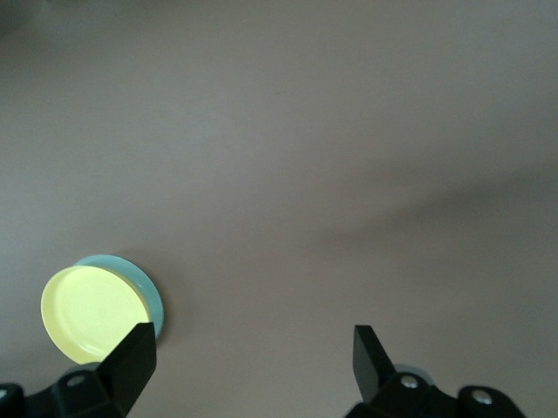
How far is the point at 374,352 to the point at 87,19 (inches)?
21.8 inches
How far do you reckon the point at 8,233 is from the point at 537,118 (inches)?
31.4 inches
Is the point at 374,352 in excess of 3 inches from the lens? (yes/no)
yes
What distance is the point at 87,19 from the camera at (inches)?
18.2 inches
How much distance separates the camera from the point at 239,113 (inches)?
18.2 inches
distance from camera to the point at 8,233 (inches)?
21.9 inches
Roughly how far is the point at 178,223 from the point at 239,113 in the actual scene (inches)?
7.4 inches
